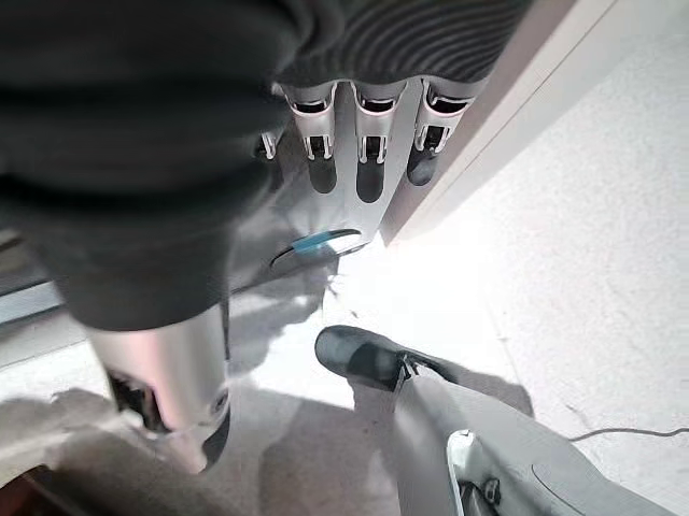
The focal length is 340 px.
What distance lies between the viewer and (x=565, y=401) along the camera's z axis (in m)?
0.488

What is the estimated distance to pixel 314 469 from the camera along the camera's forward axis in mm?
481

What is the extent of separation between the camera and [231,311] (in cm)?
51.5

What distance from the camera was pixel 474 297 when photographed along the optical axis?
51.5 centimetres

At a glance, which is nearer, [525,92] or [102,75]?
[102,75]

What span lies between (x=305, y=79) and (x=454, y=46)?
0.033 m

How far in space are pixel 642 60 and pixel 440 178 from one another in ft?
1.931

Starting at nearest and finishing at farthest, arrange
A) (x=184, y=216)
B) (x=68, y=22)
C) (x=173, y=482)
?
(x=68, y=22)
(x=184, y=216)
(x=173, y=482)

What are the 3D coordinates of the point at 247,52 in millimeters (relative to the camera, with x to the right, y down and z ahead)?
(-12, -32, 49)

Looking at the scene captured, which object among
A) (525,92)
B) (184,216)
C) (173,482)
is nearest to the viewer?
(184,216)

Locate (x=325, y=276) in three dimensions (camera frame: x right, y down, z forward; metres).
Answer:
(-0.004, 0.004, 0.526)

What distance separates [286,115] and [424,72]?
0.129 feet

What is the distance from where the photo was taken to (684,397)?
19.17 inches

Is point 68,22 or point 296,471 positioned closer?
point 68,22

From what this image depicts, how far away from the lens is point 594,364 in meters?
0.495

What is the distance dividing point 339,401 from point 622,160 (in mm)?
578

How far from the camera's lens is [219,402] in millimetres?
121

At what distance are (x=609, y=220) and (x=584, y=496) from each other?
529 mm

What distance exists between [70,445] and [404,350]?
49.8 centimetres

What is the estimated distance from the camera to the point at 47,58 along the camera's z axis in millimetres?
40

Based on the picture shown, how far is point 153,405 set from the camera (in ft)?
0.329

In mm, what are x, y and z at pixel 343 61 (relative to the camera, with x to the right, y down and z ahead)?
(3, -44, 71)
